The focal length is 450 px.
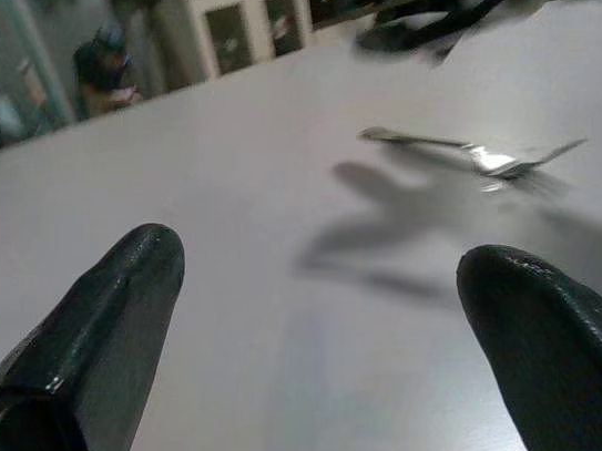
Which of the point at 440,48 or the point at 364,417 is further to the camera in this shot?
the point at 440,48

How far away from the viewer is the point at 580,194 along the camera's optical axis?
268 mm

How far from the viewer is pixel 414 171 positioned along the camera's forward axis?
13.19 inches

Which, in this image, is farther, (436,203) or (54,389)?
(436,203)

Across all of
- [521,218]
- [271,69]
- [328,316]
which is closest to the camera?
[328,316]

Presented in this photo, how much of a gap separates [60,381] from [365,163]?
32.4cm

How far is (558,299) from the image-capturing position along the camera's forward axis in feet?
0.241

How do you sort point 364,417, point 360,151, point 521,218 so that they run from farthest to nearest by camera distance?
point 360,151
point 521,218
point 364,417

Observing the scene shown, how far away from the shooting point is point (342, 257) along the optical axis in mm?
255

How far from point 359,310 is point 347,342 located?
0.073 ft

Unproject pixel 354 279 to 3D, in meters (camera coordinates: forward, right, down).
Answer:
(0.235, 0.027, 0.028)

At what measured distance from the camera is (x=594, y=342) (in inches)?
2.57

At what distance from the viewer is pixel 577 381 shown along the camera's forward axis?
2.67 inches

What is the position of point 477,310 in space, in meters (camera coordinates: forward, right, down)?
(0.098, 0.038, 0.018)

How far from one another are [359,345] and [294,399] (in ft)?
0.123

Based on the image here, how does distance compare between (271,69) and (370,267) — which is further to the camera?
(271,69)

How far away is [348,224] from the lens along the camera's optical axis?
288mm

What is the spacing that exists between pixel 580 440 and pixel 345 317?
14.4 centimetres

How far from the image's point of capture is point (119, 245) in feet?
0.279

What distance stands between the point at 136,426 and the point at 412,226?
219mm

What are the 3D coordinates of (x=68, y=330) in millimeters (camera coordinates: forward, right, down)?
(62, -32, 15)

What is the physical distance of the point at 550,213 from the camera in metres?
0.258

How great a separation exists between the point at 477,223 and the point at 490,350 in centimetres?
18.3
